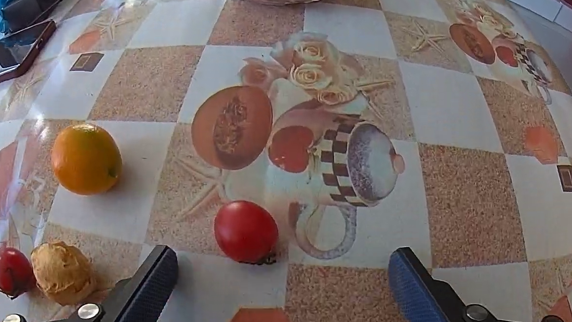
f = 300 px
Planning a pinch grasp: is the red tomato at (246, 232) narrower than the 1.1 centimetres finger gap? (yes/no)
no
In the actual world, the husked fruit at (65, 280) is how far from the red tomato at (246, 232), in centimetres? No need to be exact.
8 centimetres
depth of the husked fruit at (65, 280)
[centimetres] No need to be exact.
9 centimetres
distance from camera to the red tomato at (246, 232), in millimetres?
104 millimetres
